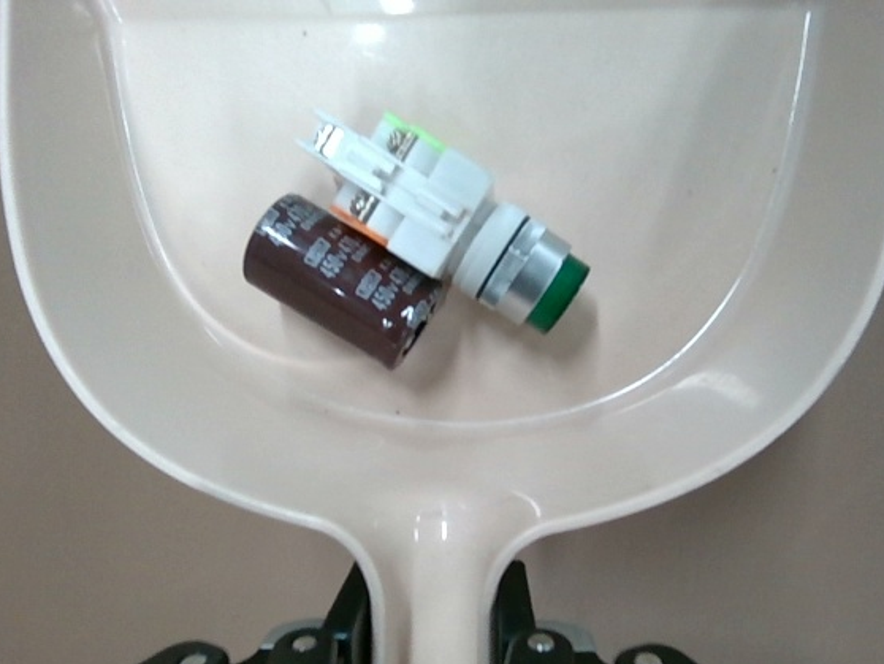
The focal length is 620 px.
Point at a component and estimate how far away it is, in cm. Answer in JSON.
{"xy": [412, 194], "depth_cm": 19.5}
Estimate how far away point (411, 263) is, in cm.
19.6
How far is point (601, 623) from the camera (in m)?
0.267
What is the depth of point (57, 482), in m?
0.307
